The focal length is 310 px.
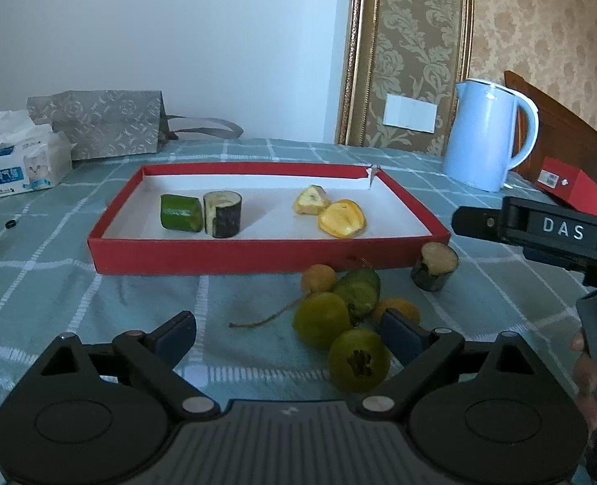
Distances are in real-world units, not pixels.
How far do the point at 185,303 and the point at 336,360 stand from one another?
0.12 meters

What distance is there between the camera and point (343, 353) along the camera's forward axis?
147 mm

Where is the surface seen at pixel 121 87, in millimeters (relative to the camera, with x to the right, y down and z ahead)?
(-482, -425, 663)

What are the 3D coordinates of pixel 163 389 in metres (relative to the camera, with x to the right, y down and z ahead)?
(-0.032, 0.036, 0.063)

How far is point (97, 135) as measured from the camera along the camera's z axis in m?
0.45

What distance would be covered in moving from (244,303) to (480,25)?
3.766ft

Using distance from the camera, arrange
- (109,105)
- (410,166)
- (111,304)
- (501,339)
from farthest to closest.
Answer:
(410,166) > (109,105) > (111,304) > (501,339)

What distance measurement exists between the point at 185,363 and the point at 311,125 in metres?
0.80

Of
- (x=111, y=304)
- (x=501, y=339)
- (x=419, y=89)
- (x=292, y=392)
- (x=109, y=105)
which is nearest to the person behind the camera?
(x=501, y=339)

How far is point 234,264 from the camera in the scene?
233 mm

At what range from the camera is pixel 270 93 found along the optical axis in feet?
2.54

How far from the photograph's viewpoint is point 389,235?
0.32 m

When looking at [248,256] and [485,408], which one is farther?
[248,256]

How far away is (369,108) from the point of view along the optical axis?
0.76 metres

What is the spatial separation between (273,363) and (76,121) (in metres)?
0.55

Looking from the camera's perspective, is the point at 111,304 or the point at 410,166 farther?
the point at 410,166

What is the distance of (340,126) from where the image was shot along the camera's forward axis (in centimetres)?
76.5

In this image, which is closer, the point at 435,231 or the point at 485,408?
the point at 485,408

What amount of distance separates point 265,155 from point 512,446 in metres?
0.56

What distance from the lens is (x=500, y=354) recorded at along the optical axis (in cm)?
7.4

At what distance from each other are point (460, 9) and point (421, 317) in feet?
3.19

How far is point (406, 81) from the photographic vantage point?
0.74m

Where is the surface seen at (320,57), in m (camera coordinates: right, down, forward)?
(0.065, -0.518, 0.747)
